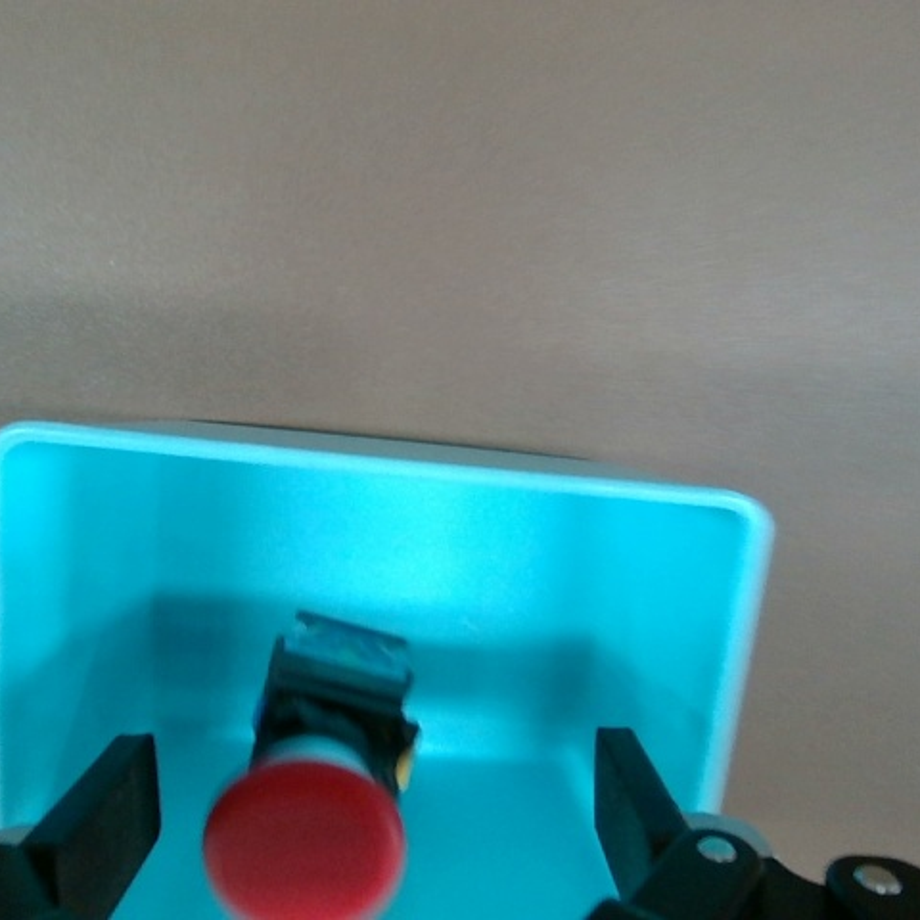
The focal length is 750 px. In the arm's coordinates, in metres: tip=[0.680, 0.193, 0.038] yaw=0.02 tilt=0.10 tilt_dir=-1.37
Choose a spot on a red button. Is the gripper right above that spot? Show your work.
Red button: at (303, 840)
Where the gripper would land: (381, 749)
Offset right in the image ≈ -0.014 m
Offset up in the image ≈ -0.003 m
Image right, in the arm's axes = (cos(yaw), sin(yaw)) = (cos(0.02), sin(0.02)) = (1.000, 0.020)
Image up, in the arm's axes = (-sin(yaw), cos(yaw)) = (-0.020, 1.000)
Move = offset right × image right + offset up × image up = -0.014 × (1.000, 0.020) + (-0.003) × (-0.020, 1.000) = (-0.014, -0.003) m
Target = tip + move = (0.680, 0.193) + (-0.014, -0.003) = (0.666, 0.190) m
Length of the move = √((-0.014)² + (-0.003)²) = 0.014 m
Lined up (within 0.02 m)? 0.014 < 0.02, so yes
